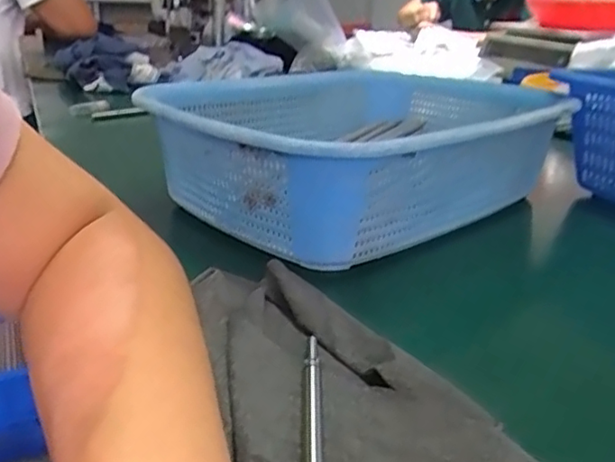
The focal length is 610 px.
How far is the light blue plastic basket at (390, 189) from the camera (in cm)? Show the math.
Opposite edges: (159, 135), (581, 105)
True size ≈ 34.8 cm
Size in pixels = √((581 - 159)² + (135 - 105)²) = 423 px
Distance = focal length · true size / size in pixels = 610 · 34.8 / 423 = 50.2 cm
